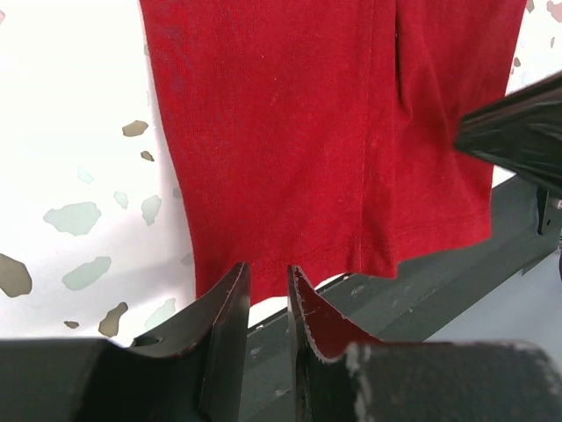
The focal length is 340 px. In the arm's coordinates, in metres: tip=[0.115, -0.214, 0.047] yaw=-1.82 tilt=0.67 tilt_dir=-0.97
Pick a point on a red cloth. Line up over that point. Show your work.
Red cloth: at (311, 112)
Where the gripper would land: (239, 241)
Offset right in the picture ≈ 0.042 m
Offset up in the picture ≈ 0.062 m
Picture right, in the arm's axes = (cos(yaw), sin(yaw)) = (cos(-1.82), sin(-1.82)) = (-0.247, -0.969)
Picture up, in the arm's axes = (-sin(yaw), cos(yaw)) = (0.969, -0.247)
Move = offset right * picture right + offset up * picture up = 0.042 * (-0.247, -0.969) + 0.062 * (0.969, -0.247) = (0.050, -0.056) m
Target = tip + move = (0.115, -0.214) + (0.050, -0.056) = (0.165, -0.270) m
Length of the move = sqrt(0.050^2 + (-0.056)^2) = 0.075 m
Already lined up (within 0.02 m)? 0.075 >= 0.02, so no
